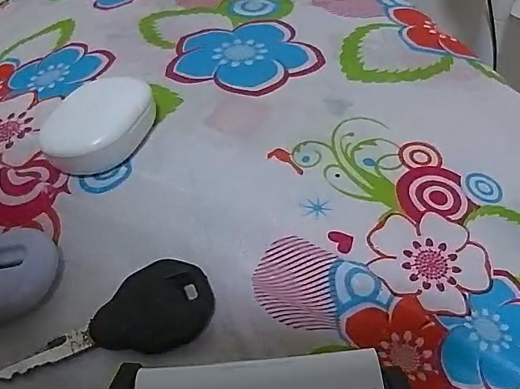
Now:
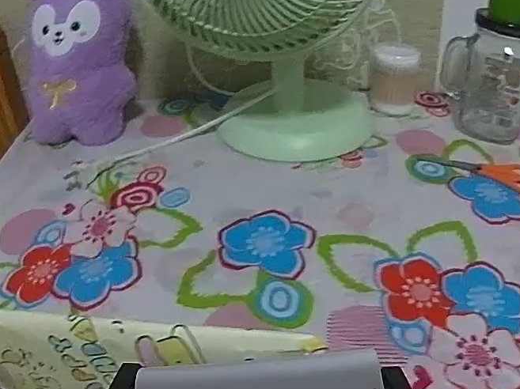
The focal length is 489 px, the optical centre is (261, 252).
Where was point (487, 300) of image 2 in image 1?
[51, 75]
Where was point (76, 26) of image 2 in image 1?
out of view
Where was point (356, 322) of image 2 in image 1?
out of view
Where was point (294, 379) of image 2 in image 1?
moved
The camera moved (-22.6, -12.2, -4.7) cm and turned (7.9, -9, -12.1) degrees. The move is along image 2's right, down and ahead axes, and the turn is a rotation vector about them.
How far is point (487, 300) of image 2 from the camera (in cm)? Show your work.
In image 1: (51, 75)
Lens distortion: too large to triangulate
Estimated depth ≈ 33.0 cm
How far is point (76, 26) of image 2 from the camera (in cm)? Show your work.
In image 1: out of view, so can't triangulate
Estimated depth ≈ 46.2 cm
